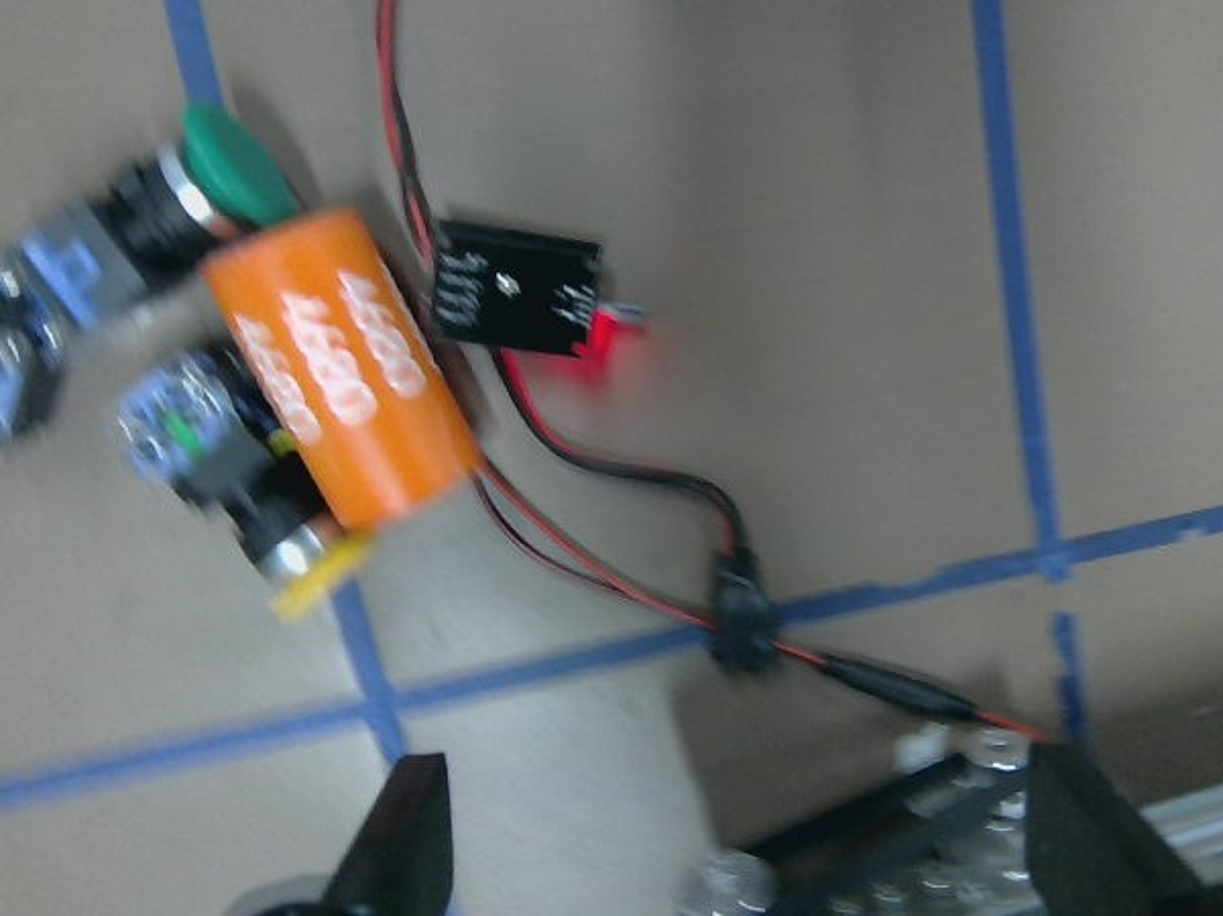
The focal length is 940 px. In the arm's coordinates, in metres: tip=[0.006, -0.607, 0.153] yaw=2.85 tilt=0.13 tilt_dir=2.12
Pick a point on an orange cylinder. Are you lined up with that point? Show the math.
Orange cylinder: at (306, 294)
Going straight down, the gripper lands at: (648, 513)
Gap right in the picture: about -0.095 m
Gap up in the picture: about 0.077 m
Picture right, in the arm's axes = (cos(yaw), sin(yaw)) = (cos(2.85), sin(2.85)) = (-0.958, 0.287)
Picture up, in the arm's axes = (-sin(yaw), cos(yaw)) = (-0.287, -0.958)
Move = gap right * picture right + gap up * picture up = -0.095 * (-0.958, 0.287) + 0.077 * (-0.287, -0.958) = (0.069, -0.101) m
Goal = tip + move = (0.006, -0.607) + (0.069, -0.101) = (0.075, -0.708) m
Length of the move = sqrt(0.069^2 + (-0.101)^2) = 0.122 m
Lined up (within 0.02 m)? 0.122 >= 0.02, so no
